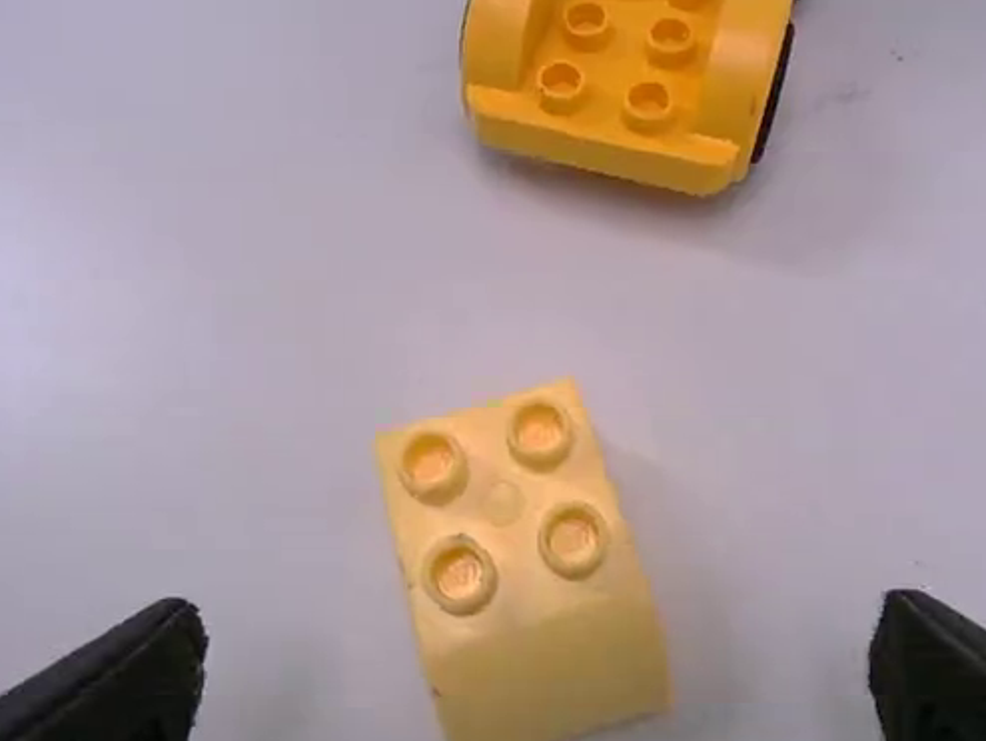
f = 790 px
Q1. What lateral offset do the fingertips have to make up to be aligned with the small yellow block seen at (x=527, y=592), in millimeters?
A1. left 2

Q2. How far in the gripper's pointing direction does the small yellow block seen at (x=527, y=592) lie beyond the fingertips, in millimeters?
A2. 11

